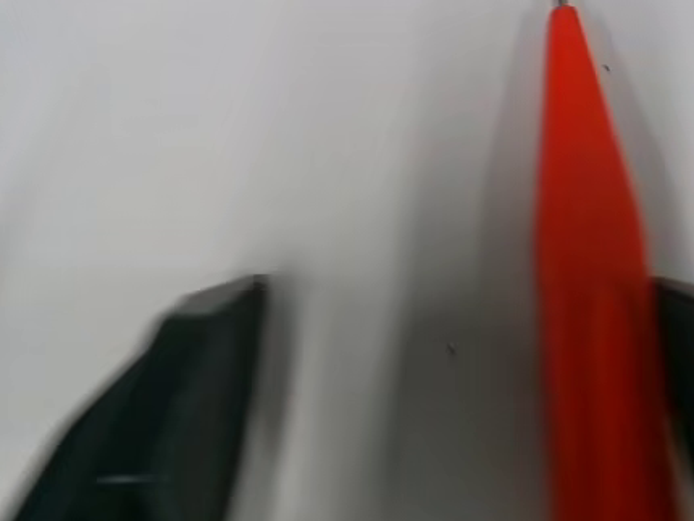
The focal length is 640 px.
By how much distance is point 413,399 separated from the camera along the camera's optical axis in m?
0.096

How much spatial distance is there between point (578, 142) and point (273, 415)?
65 millimetres

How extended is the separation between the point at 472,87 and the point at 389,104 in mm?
15

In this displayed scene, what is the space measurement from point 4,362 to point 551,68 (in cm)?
10.2

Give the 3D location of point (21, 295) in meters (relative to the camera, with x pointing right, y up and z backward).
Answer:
(-0.053, -0.006, -0.108)

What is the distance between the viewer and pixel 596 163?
9.9 centimetres

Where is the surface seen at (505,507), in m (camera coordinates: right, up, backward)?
(0.023, -0.035, -0.089)

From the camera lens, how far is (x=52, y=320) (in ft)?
0.346

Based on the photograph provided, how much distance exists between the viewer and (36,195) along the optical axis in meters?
0.115

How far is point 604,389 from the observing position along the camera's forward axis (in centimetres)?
8.3

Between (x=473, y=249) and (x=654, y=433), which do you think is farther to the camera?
(x=473, y=249)

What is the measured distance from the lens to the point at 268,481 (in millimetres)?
94

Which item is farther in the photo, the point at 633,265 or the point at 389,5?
the point at 389,5

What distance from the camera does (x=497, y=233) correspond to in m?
0.103

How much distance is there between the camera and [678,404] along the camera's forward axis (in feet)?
0.281

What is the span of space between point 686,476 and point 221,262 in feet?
0.252

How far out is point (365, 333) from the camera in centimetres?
10.0

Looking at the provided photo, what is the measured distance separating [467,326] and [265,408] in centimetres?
3.3

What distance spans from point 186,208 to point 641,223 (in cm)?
7.4

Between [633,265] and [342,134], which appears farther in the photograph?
[342,134]

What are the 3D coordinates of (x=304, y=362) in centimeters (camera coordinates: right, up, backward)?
(-0.6, -1.6, -9.9)
